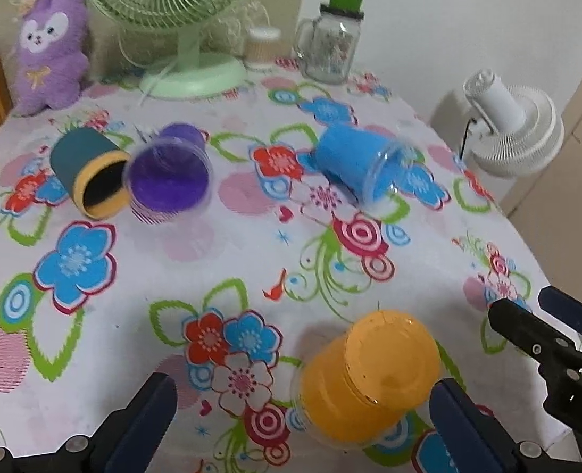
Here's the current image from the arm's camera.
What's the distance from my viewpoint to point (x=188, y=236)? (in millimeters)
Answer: 272 mm
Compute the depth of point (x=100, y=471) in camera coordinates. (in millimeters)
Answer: 54 mm
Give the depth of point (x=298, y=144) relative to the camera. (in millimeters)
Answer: 383 mm
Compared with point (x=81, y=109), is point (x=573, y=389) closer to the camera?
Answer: Yes
